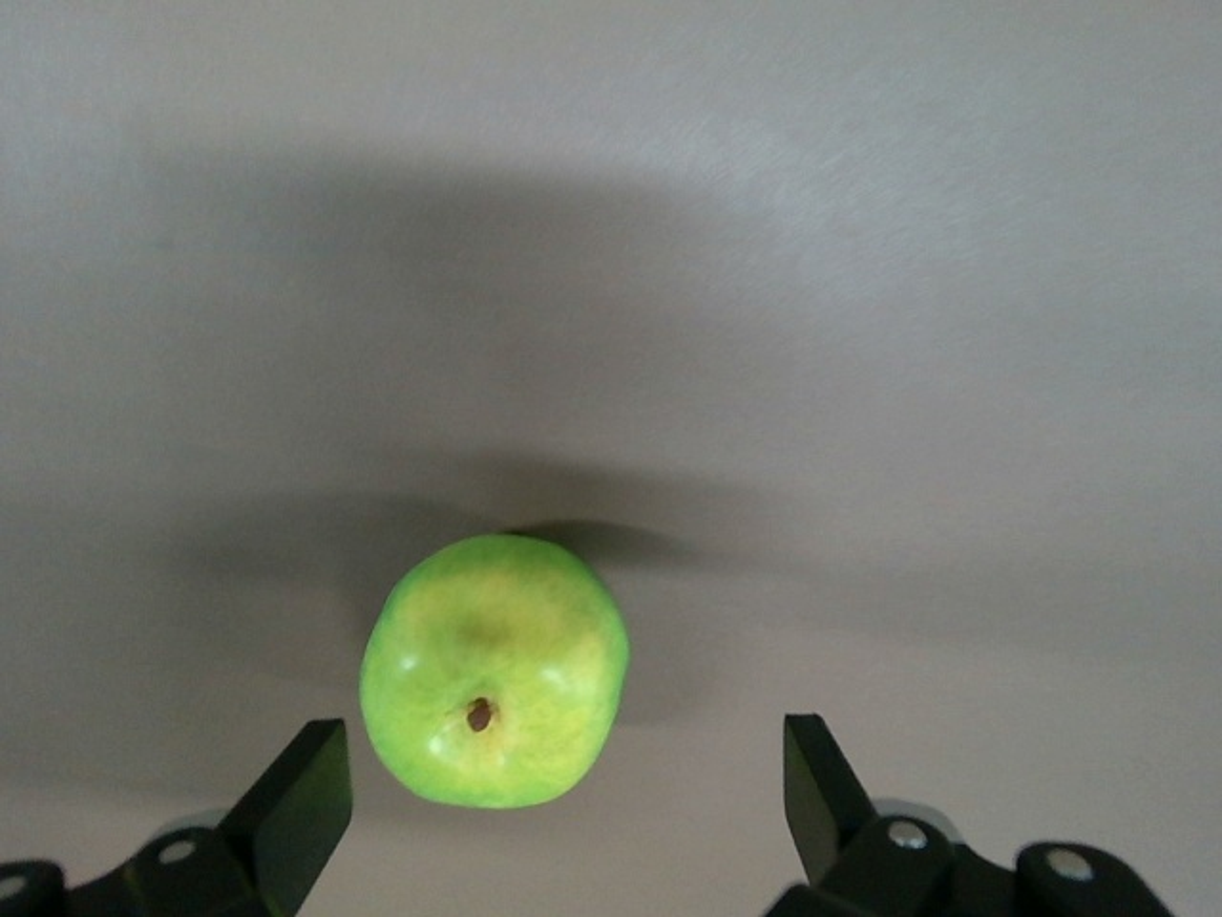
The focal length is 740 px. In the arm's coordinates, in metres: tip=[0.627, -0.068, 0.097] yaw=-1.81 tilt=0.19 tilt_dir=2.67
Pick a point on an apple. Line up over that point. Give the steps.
Apple: at (493, 667)
Going straight down, the gripper lands at: (584, 612)
Error right in the picture ≈ -0.025 m
Error up in the picture ≈ -0.008 m
Picture right, in the arm's axes = (cos(yaw), sin(yaw)) = (cos(-1.81), sin(-1.81)) = (-0.237, -0.972)
Picture up, in the arm's axes = (-sin(yaw), cos(yaw)) = (0.972, -0.237)
Move = error right · picture right + error up · picture up = -0.025 · (-0.237, -0.972) + (-0.008) · (0.972, -0.237) = (-0.002, 0.026) m
Goal = tip + move = (0.627, -0.068) + (-0.002, 0.026) = (0.625, -0.042) m
Distance to move = √((-0.002)² + 0.026²) = 0.026 m
Lined up before the move (within 0.02 m)? 0.026 ≥ 0.02, so no
